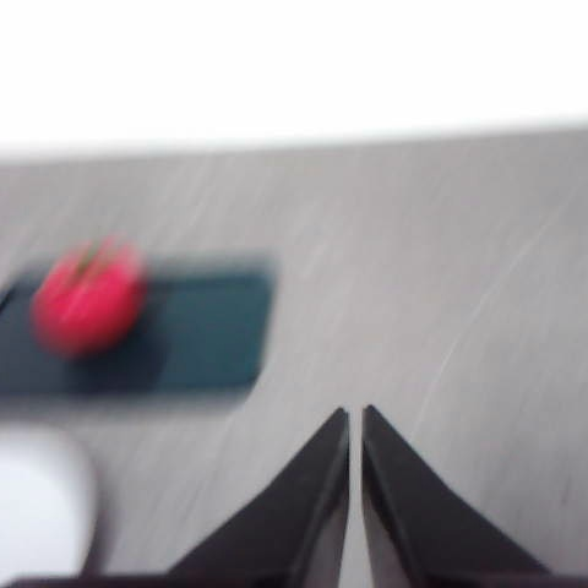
In the gripper's forward direction, the gap from the tips to the tomato at (88,300) measures 25.8 centimeters.
Compared with the jaws, the tomato at (88,300) is off to the left.
